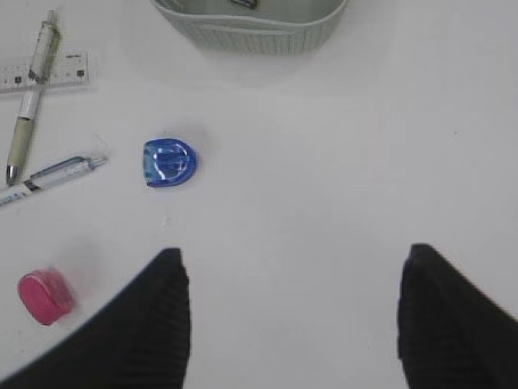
I need the distance between the fingertips and the blue sharpener at pixel (167, 162). Give it in centimetres. Reply in plain English. Answer: The gap between the jaw tips and the blue sharpener at pixel (167, 162) is about 33.2 cm.
Left or right: where is the pink sharpener at pixel (43, 294) relative to the jaws? Reply in plain English. Answer: To center on the pink sharpener at pixel (43, 294), the arm must translate left.
How far away does the pink sharpener at pixel (43, 294) sit from the point where this was shot? Give it in centimetres. Reply in plain English. Answer: The pink sharpener at pixel (43, 294) lies at roughly 39.8 cm from the camera.
In the wrist-mounted camera's frame, is an up or a down shift needed to point at the pink sharpener at pixel (43, 294)? Reply in plain English. Answer: To point right at the pink sharpener at pixel (43, 294), the image-frame shift for the gripper is down.
